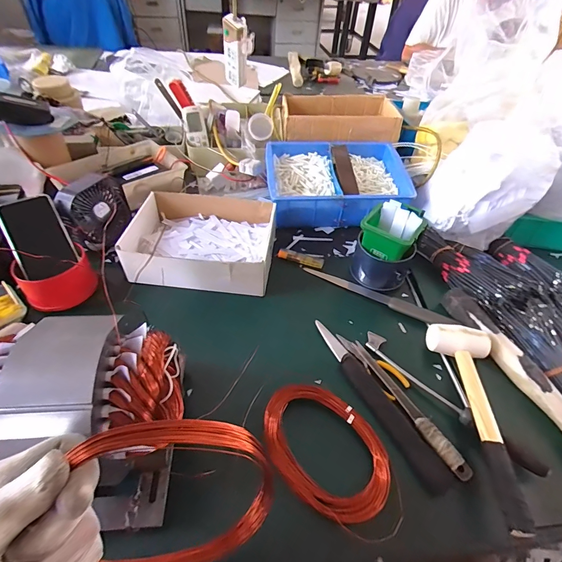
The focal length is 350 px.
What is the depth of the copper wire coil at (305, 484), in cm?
42.2
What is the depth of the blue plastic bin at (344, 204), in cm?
77.0
